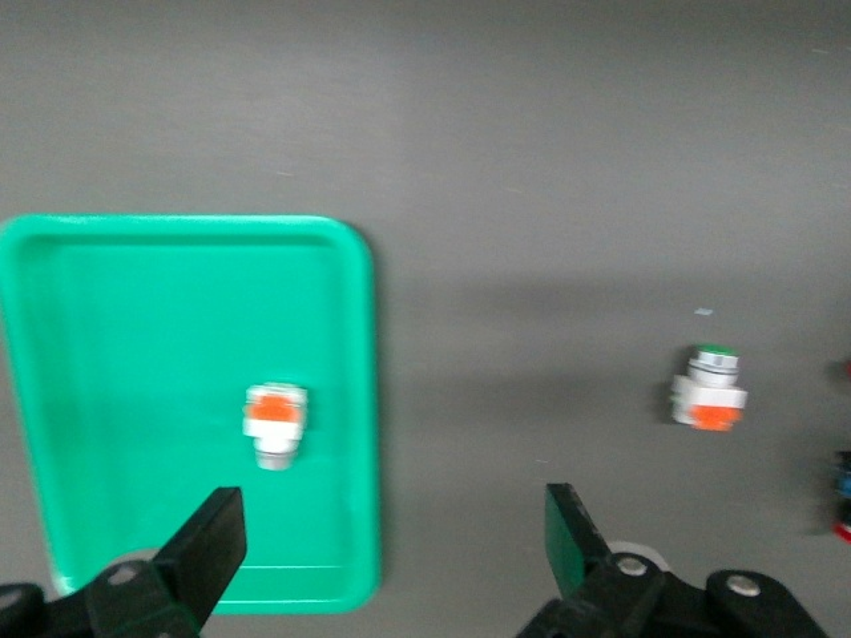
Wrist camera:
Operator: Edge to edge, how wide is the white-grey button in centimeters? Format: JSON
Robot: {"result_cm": 4.5}
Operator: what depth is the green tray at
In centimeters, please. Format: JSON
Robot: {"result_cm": 39.5}
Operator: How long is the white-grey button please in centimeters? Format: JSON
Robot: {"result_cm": 6.7}
